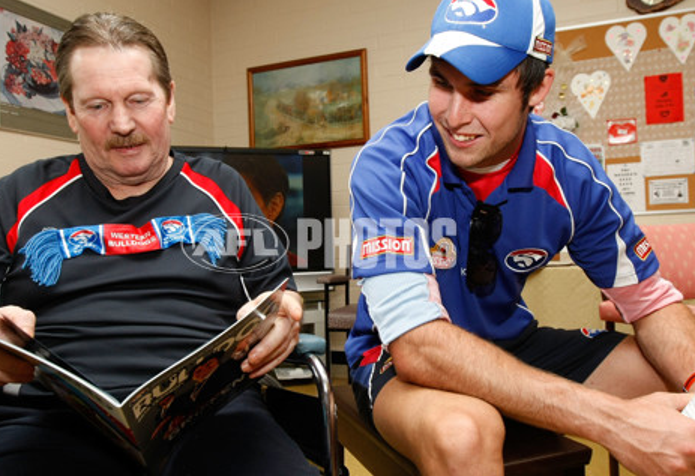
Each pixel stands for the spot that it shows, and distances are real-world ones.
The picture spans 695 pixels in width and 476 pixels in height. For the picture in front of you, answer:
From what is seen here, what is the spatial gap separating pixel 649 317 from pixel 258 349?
83 centimetres

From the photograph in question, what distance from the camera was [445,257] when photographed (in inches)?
46.8

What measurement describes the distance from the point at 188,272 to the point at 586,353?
34.0 inches

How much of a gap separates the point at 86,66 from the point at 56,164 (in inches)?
8.7

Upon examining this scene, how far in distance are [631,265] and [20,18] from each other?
312cm

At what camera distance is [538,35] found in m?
1.14

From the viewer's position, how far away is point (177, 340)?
1.06 metres

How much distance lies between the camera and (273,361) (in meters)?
1.01

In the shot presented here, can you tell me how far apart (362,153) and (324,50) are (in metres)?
3.25

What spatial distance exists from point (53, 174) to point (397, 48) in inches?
128

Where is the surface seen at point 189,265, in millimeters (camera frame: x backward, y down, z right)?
(-1106, 54, -313)

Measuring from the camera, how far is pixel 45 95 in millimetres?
3039

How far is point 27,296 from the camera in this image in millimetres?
1052

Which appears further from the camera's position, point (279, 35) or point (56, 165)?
point (279, 35)

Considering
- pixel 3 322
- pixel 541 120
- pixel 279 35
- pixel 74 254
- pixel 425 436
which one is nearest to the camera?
pixel 3 322

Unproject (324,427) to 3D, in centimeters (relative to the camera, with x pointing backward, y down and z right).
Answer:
(-106, 36, -4)

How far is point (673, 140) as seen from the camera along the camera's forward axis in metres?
3.42

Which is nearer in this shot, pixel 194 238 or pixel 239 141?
pixel 194 238

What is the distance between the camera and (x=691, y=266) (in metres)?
2.30

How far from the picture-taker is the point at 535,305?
120 inches

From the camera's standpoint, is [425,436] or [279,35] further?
[279,35]

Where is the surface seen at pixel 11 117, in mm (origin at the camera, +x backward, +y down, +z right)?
(-2850, -621, -1739)

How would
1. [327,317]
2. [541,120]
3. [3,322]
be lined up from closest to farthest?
[3,322] → [541,120] → [327,317]
